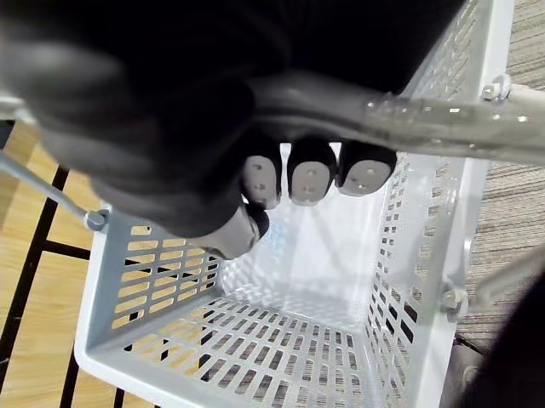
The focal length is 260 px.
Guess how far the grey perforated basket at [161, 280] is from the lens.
About 278 millimetres.
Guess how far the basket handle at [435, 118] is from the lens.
About 59 millimetres.
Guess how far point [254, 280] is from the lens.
About 364 millimetres.
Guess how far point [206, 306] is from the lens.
About 322 millimetres.
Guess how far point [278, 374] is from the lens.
About 224 millimetres.
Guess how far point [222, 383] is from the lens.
About 209 millimetres.
